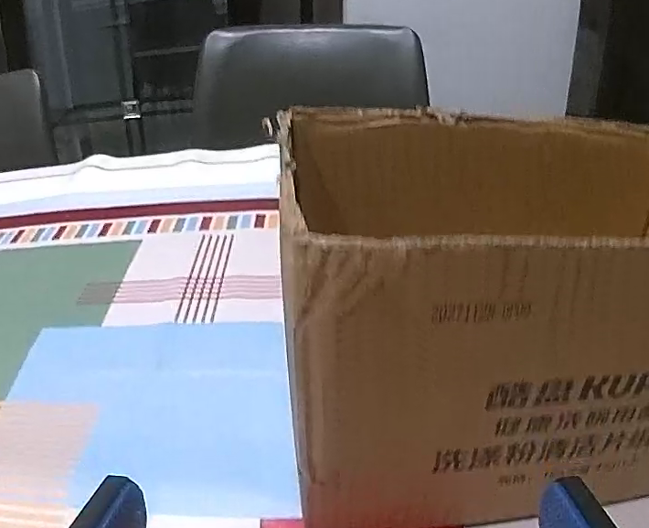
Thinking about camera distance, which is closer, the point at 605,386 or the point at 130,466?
the point at 605,386

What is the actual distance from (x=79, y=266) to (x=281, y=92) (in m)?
0.523

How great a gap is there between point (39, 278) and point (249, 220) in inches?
7.51

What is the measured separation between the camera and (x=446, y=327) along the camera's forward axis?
168 millimetres

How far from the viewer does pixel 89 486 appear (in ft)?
0.838

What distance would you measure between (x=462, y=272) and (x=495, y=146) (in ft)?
0.504

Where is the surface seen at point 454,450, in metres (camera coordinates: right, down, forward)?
(0.049, 0.069, 0.199)

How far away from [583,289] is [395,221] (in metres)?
0.153

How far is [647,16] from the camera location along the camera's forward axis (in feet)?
8.365

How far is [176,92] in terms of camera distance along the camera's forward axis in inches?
57.84

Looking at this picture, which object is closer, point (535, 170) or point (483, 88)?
point (535, 170)

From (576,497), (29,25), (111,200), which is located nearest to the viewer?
(576,497)

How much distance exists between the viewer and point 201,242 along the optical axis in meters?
0.468

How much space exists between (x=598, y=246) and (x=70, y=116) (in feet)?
5.326

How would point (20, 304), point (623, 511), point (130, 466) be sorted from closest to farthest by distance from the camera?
point (623, 511) → point (130, 466) → point (20, 304)

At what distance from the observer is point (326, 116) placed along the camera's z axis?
0.277m

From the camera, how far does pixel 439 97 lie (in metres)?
1.348

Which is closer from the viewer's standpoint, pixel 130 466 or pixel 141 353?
pixel 130 466

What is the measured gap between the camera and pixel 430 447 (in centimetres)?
19.8

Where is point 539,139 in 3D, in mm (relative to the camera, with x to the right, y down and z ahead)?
(116, -70, 287)

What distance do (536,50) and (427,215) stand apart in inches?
46.88

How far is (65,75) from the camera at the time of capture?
141.7cm

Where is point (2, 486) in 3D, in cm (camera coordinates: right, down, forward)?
(-17.7, 11.5, 25.1)
